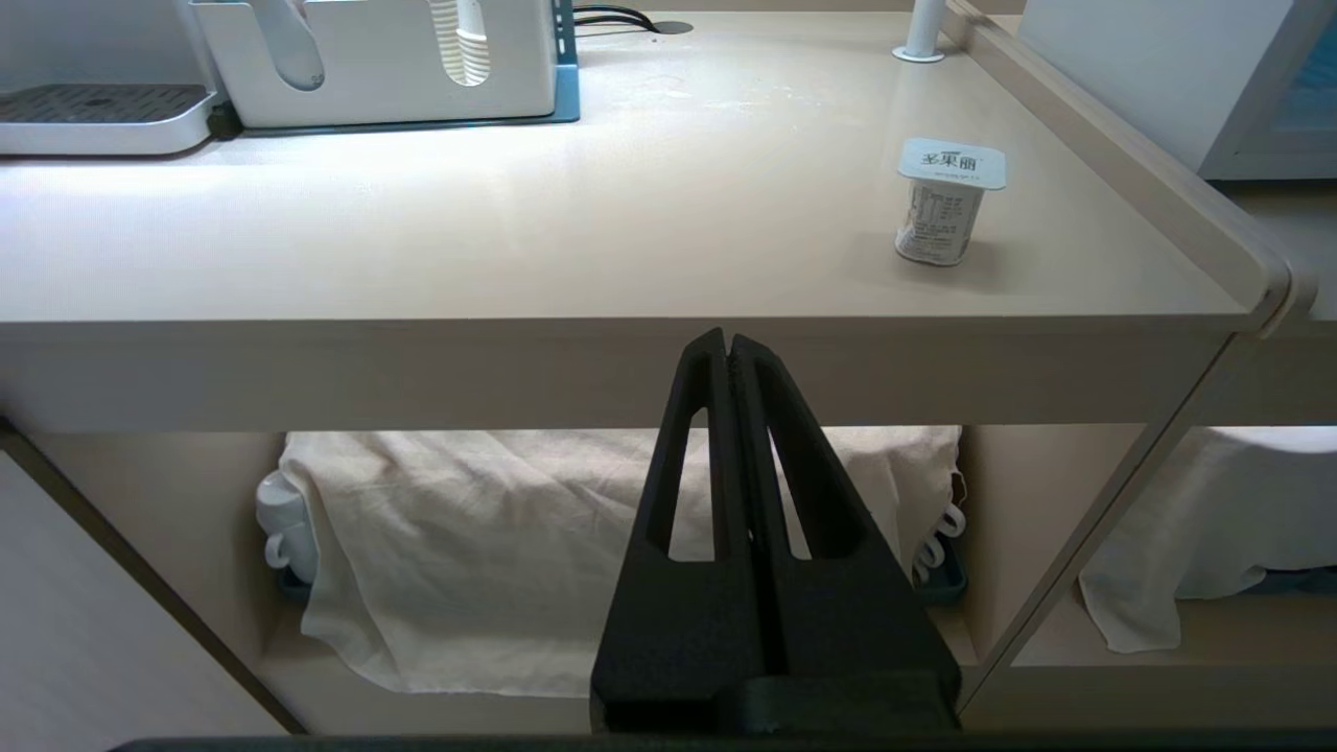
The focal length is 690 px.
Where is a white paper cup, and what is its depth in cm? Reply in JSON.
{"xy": [944, 202], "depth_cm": 41.3}
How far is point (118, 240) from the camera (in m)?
0.466
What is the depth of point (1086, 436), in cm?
55.2
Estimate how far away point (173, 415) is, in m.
0.451
